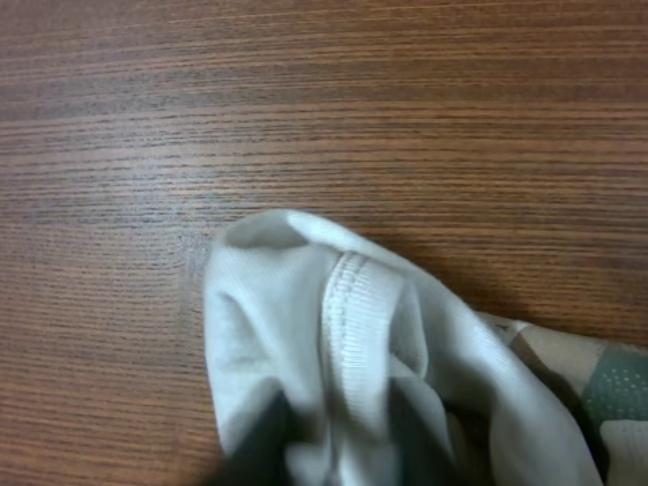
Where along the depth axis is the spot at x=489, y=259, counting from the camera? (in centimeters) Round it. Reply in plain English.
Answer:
It's 14 cm away.
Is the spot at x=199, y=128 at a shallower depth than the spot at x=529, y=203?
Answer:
No
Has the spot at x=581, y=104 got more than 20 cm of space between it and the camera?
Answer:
No
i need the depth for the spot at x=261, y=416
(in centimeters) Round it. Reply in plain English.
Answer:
I'd say 7 cm.
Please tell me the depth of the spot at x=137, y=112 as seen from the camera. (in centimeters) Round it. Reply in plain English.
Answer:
It's about 17 cm away.
